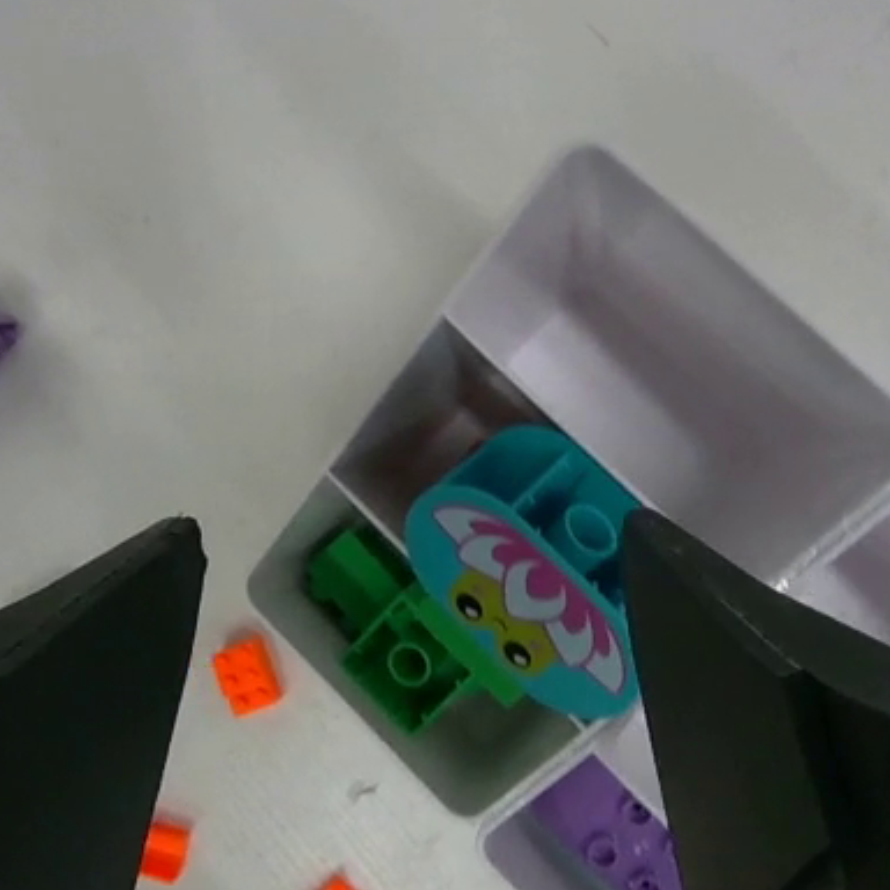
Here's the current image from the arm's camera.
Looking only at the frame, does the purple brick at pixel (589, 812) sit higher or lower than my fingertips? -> In the frame, the purple brick at pixel (589, 812) appears lower than the fingertips.
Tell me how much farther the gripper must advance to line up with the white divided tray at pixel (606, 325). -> The white divided tray at pixel (606, 325) is 14.4 cm ahead.
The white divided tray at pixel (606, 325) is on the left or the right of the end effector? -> right
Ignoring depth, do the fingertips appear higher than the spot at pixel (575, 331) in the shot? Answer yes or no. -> No.
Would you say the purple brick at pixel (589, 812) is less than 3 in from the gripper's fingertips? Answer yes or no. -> no
